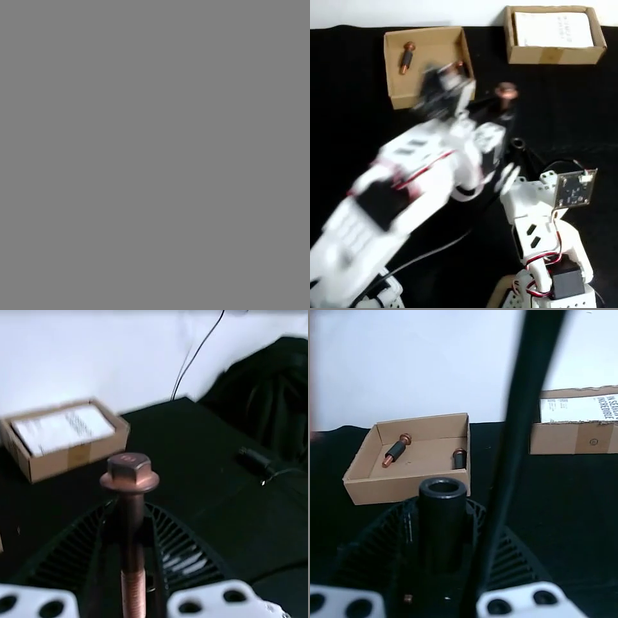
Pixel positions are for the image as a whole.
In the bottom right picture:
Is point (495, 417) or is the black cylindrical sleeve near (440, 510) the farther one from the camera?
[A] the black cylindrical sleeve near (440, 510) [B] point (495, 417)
B
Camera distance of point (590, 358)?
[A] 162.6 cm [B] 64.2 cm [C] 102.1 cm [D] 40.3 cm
D
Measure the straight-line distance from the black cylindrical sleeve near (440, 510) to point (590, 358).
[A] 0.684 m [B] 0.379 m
B
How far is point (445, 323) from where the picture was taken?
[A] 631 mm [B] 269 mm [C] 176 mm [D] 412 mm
D
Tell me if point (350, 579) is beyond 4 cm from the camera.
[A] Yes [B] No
A
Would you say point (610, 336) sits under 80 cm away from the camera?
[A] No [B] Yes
B
